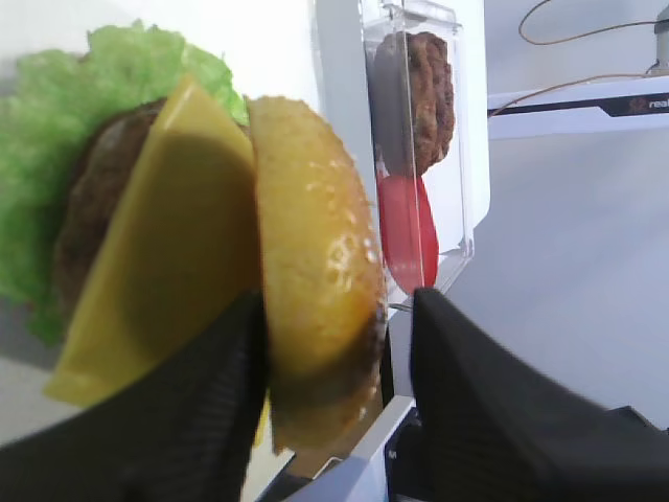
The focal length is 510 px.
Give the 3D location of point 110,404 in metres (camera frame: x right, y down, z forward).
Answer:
(-0.031, 0.024, 0.071)

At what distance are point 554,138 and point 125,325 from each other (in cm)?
159.6

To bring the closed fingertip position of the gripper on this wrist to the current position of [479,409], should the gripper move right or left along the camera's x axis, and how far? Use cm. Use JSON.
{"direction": "right", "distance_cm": 1.9}

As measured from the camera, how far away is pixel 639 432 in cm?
6.2

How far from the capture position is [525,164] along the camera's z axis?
5.184 feet

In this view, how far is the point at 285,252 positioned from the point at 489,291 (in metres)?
1.78

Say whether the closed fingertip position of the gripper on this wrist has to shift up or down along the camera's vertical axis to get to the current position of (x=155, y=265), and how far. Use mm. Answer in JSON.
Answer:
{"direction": "up", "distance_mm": 19}

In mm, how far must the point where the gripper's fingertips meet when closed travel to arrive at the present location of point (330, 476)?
404

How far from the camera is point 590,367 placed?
1.70m

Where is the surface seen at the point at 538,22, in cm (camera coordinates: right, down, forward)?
(49.4, -49.7, 125.8)

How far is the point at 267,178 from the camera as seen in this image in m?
0.10

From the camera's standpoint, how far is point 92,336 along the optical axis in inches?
4.34

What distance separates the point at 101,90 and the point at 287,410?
0.10 meters

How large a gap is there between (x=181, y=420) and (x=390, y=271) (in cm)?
26.6

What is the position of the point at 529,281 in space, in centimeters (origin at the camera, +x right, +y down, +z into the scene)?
(63.8, 18.1, 169.6)

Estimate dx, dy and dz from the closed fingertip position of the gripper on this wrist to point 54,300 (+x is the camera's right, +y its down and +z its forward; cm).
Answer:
(-7.2, -0.9, 1.0)

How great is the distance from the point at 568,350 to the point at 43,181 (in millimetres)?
1849

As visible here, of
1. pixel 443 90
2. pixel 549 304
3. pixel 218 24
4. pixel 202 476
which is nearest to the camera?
pixel 202 476

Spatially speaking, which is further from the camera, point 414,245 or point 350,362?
point 414,245

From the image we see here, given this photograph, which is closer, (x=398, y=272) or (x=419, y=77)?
(x=419, y=77)

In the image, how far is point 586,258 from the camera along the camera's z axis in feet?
5.21

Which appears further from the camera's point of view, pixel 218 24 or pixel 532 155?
pixel 532 155

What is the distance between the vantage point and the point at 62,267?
0.400 ft

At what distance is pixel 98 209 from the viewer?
120mm

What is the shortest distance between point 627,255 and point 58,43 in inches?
66.16

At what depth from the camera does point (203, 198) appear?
12.3 centimetres

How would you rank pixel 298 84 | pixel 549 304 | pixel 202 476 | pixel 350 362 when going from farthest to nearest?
1. pixel 549 304
2. pixel 298 84
3. pixel 350 362
4. pixel 202 476
